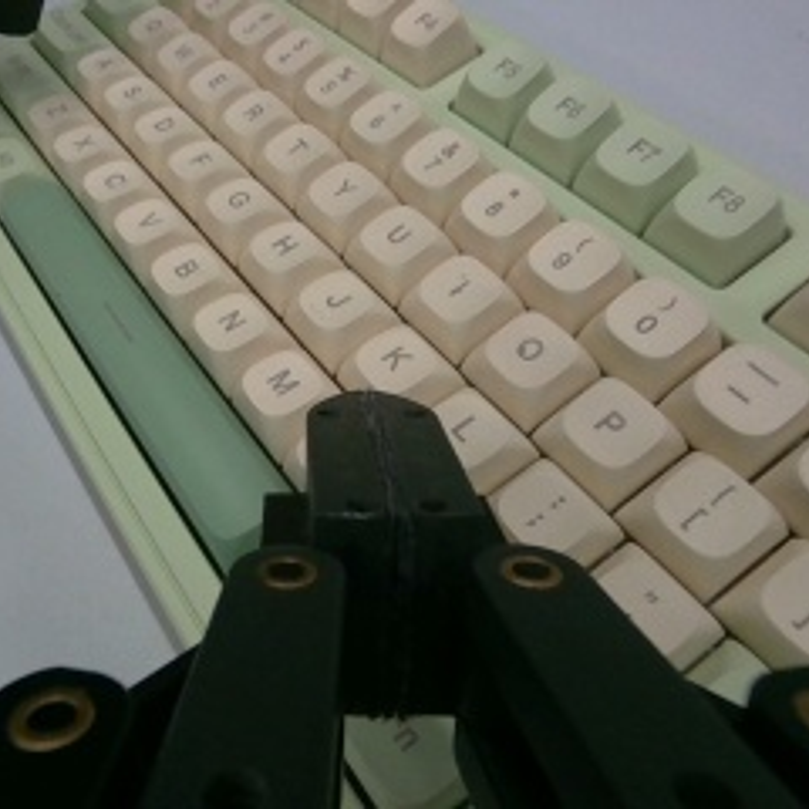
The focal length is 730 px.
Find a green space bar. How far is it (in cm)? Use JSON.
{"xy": [210, 463], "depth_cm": 13.0}
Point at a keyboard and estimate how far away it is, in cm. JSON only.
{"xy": [301, 200], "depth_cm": 16.3}
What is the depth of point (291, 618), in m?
0.064
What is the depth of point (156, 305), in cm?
15.7
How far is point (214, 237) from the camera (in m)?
0.164
